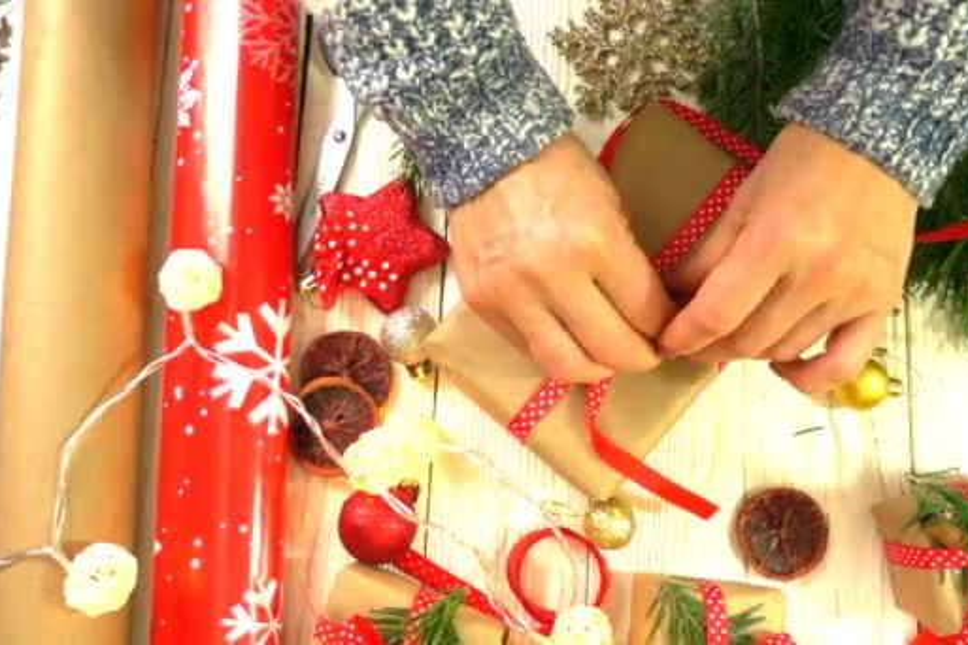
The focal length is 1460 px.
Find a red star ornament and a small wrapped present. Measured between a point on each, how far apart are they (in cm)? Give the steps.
Red star ornament: pixel (372, 246), depth ≈ 84.3 cm
Small wrapped present: pixel (636, 404), depth ≈ 78.7 cm
Offset in the image plane ≈ 17.3 cm
Depth offset = 84.3 − 78.7 = 5.6 cm
Distance = √(offset in the image plane² + depth offset²) = √(17.3² + 5.6²) = 18.2 cm
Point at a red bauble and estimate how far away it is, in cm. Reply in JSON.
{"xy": [376, 527], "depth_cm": 81.9}
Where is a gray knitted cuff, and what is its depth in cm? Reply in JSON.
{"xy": [485, 125], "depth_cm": 65.1}
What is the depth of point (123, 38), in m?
0.853
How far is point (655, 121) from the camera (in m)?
0.782
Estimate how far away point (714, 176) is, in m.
0.768
